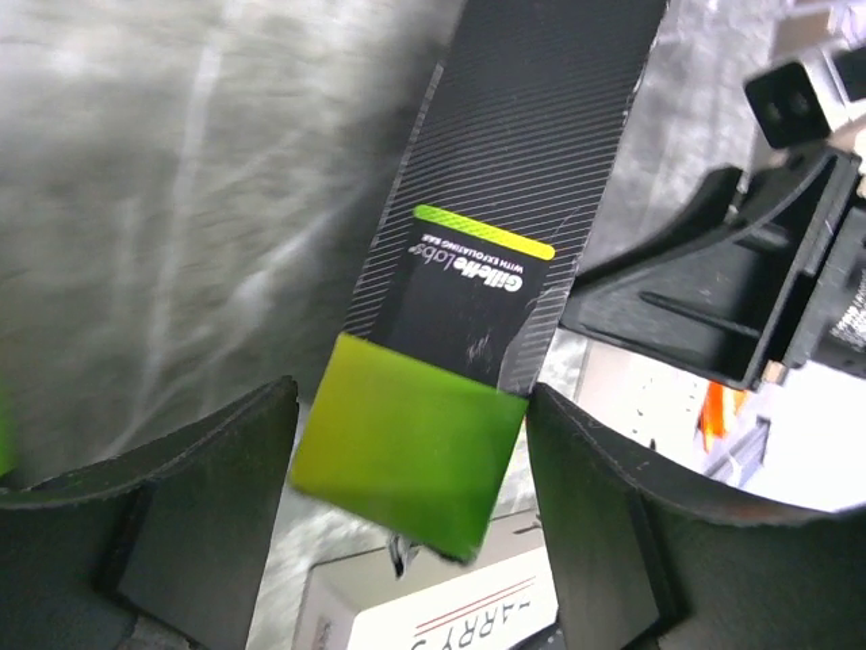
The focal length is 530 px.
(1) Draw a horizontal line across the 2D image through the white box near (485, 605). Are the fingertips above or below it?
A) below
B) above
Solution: B) above
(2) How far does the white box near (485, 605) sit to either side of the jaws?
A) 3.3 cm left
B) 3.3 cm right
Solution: B) 3.3 cm right
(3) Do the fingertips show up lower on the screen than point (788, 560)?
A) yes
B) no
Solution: B) no
